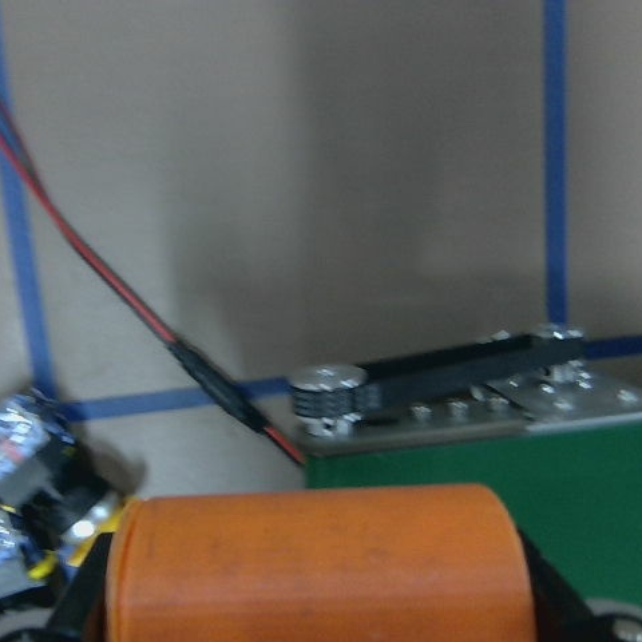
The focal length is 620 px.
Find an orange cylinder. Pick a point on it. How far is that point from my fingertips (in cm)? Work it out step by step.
Where the fingertips would meet: pixel (303, 545), depth ≈ 16.0 cm
Orange cylinder: pixel (389, 565), depth ≈ 11.1 cm
Ahead = object depth − fingertip depth = 11.1 − 16.0 = -4.9 cm
Right of the fingertips ≈ 1.2 cm
Down from the fingertips ≈ -1.4 cm
Straight-line distance = √(ahead² + right² + down²) = √((-4.9)² + 1.2² + (-1.4)²) = 5.2 cm
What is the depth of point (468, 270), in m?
0.286
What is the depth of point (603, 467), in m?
0.229
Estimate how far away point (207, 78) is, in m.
0.267
